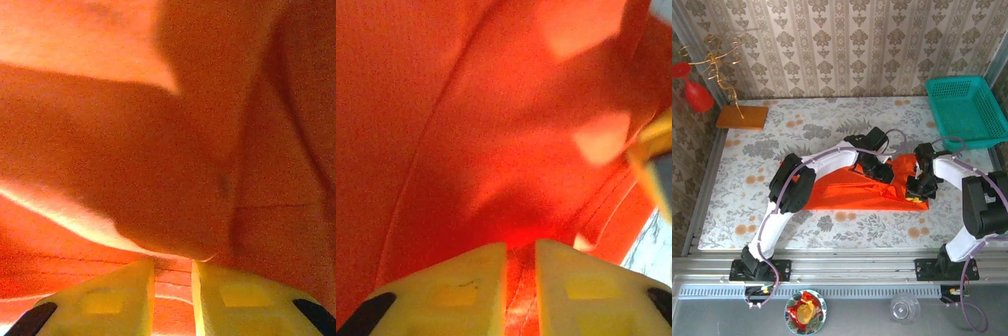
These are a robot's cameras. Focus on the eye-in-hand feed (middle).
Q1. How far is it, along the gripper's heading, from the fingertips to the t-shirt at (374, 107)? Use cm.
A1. Approximately 2.4 centimetres

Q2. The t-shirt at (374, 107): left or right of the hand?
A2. Left

